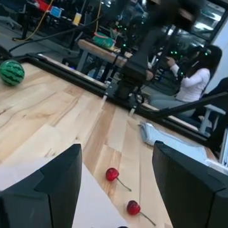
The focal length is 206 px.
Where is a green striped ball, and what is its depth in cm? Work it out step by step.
Location: (11, 72)
Opposite edges: (3, 61), (19, 83)
Apparent span = √((19 − 3)² + (83 − 61)²) = 27 px
True span ≈ 6.5 cm
Distance from the camera = focal length × true span ÷ apparent span = 206 × 6.5 ÷ 27 = 49.6 cm
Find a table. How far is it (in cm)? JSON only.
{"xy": [35, 136], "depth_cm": 38.4}
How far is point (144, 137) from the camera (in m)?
0.567
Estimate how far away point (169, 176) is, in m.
0.085
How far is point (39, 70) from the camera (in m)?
0.708
